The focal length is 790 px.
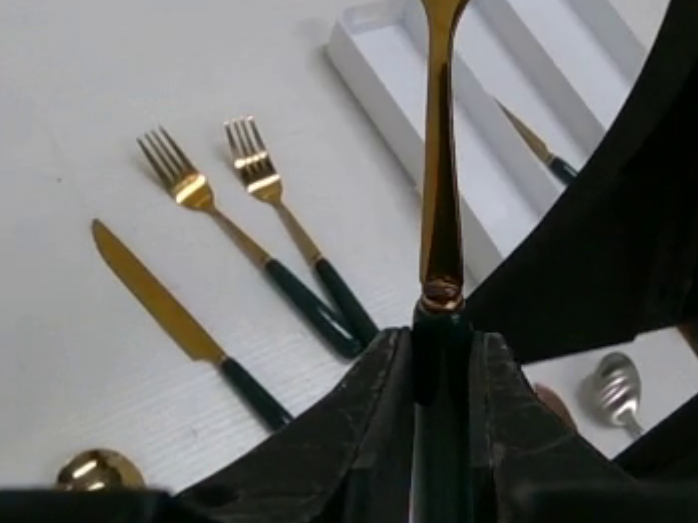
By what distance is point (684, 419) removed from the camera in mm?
138

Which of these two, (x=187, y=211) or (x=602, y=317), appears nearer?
(x=602, y=317)

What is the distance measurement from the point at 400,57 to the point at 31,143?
0.27 m

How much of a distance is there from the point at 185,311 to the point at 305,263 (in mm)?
82

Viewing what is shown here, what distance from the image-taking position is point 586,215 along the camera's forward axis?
18.3 cm

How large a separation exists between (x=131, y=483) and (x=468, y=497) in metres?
0.32

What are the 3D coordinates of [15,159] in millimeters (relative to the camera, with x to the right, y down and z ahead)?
(-195, -61, 497)

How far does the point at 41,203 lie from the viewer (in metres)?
0.49

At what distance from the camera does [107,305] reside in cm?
47.2

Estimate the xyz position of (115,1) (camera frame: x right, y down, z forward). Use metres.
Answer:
(-0.158, -0.180, 0.569)

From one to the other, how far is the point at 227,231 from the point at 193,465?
0.15 meters

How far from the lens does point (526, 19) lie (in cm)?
68.1

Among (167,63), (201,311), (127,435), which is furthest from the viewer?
(167,63)

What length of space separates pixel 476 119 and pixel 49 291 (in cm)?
32.6

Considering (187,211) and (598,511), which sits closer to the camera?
(598,511)

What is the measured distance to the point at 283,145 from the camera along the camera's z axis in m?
0.55

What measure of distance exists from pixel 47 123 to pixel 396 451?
0.46 m

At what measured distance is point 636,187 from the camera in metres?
0.18

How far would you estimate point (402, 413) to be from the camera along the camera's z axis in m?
0.12

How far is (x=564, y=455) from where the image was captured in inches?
3.27

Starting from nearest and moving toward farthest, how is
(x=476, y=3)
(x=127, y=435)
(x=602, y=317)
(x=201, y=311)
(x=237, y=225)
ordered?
(x=602, y=317) < (x=127, y=435) < (x=201, y=311) < (x=237, y=225) < (x=476, y=3)

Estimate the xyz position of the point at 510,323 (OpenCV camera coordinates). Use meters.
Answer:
(0.041, 0.016, 0.194)

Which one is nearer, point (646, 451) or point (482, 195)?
point (646, 451)
